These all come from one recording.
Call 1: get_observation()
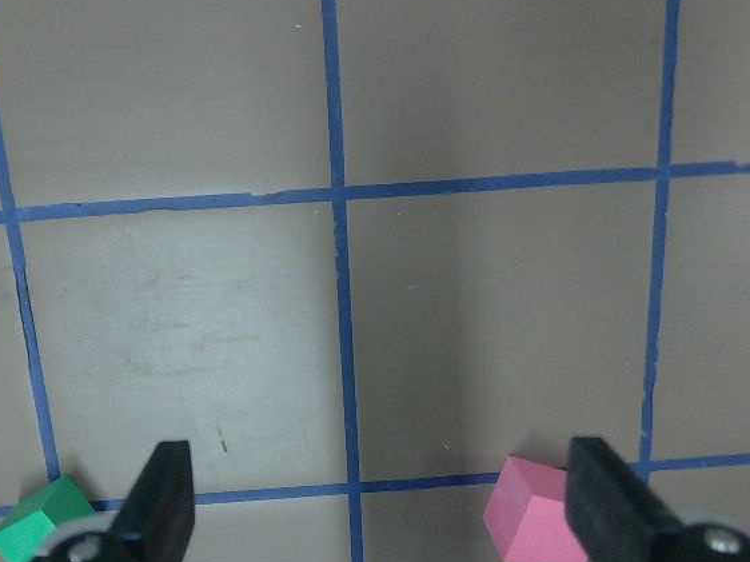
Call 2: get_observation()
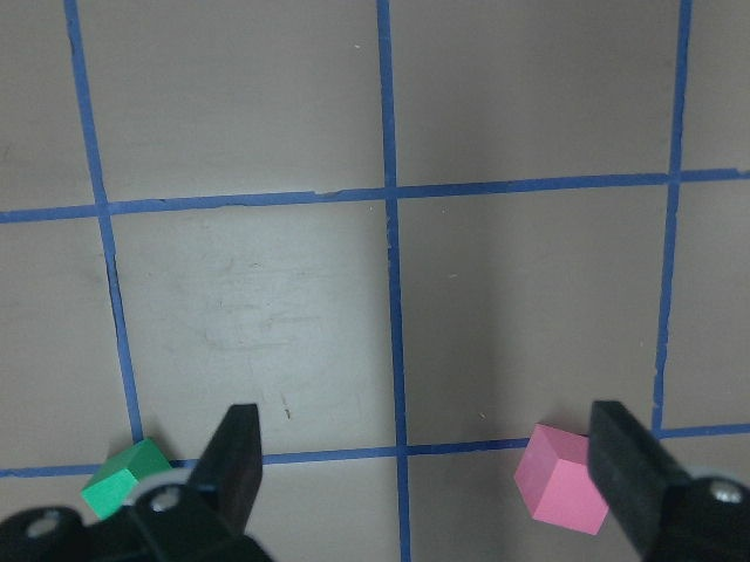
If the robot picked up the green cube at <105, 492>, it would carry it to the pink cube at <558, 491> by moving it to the right in the frame.
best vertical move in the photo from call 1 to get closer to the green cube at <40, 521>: down
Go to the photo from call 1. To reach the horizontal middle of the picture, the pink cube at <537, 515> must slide left.
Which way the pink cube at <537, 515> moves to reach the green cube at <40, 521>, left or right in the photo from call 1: left.
